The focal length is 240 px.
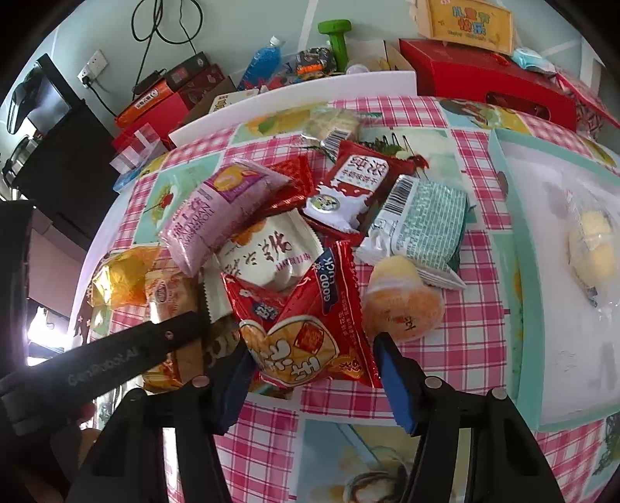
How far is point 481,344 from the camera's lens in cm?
11.0

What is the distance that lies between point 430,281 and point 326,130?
0.16 meters

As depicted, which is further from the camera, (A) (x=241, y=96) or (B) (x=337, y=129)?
(A) (x=241, y=96)

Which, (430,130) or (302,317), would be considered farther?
(430,130)

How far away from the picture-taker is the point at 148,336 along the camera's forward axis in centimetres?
7.3

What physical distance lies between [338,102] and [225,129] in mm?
154

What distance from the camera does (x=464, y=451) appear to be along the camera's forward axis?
8.5cm

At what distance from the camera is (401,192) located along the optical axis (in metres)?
0.14

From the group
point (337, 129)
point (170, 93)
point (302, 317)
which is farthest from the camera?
point (170, 93)

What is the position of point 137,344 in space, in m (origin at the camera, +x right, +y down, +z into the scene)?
(-0.064, 0.026, 0.066)

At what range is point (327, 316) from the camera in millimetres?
99

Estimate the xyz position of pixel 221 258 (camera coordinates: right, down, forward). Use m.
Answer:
(-0.067, -0.011, 0.165)

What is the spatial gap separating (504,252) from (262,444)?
8.05 inches

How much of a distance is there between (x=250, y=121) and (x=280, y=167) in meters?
0.13

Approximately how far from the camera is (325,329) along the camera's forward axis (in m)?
0.10

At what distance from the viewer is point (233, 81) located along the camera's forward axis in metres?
0.46

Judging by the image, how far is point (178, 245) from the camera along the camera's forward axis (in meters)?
0.15

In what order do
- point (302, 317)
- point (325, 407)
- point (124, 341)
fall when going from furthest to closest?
point (325, 407)
point (302, 317)
point (124, 341)

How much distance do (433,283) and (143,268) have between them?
22.9 centimetres

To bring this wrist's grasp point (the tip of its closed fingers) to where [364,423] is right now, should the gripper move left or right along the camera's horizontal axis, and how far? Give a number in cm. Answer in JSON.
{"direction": "right", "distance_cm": 2.7}

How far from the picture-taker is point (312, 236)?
0.517 feet

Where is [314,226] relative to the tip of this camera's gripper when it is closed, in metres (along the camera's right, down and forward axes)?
(-0.001, -0.069, 0.035)

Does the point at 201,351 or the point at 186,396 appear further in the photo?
the point at 201,351

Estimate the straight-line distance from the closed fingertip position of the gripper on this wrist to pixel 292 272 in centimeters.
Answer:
4.4

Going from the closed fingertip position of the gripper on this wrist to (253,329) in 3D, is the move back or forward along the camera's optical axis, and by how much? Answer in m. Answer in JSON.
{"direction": "back", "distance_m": 0.033}

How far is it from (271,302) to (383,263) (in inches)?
2.42

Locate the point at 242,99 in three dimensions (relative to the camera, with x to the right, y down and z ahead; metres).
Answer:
(-0.139, -0.337, 0.358)
